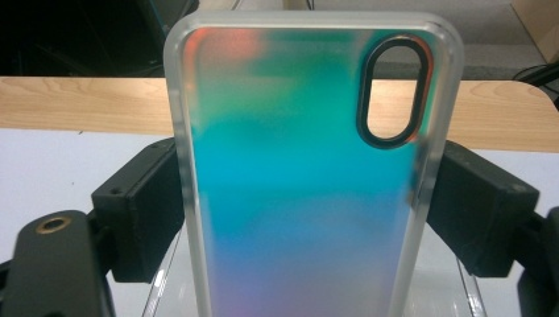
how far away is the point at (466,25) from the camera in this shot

About 1587 mm.

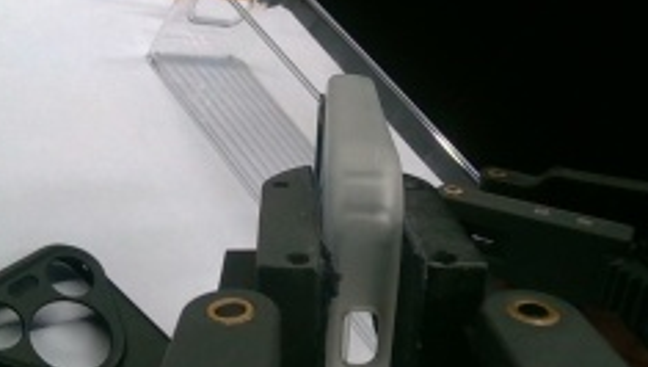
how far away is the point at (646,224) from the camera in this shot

About 156 mm.

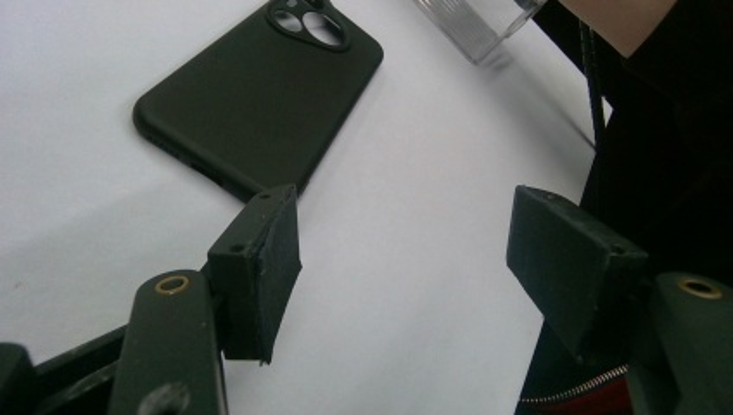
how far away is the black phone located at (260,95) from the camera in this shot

About 187 mm.

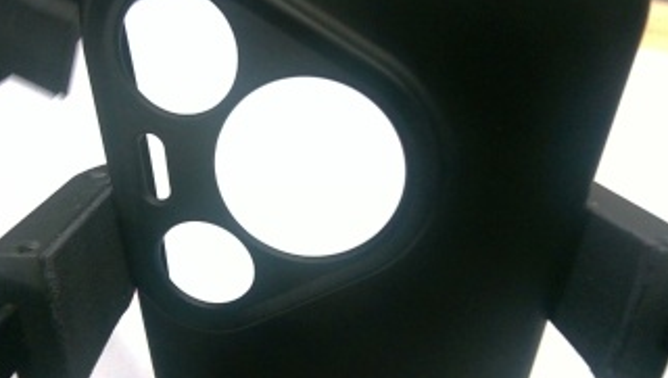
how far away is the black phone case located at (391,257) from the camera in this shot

About 78 mm.

